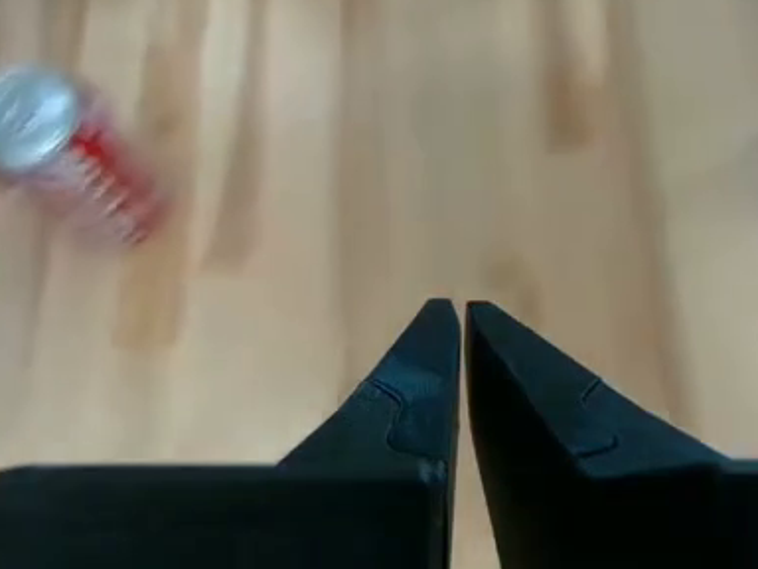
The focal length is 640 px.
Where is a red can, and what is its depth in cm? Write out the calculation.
Pixel: (36, 121)
Endpoints: (39, 198), (102, 102)
Size in pixels = √((102 - 39)² + (198 - 102)²) = 115 px
Actual size ≈ 5.5 cm
Depth = focal length · actual size / size in pixels = 640 · 5.5 / 115 = 30.6 cm
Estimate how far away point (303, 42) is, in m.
0.459
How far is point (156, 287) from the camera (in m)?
0.397
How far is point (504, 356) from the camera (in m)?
0.082
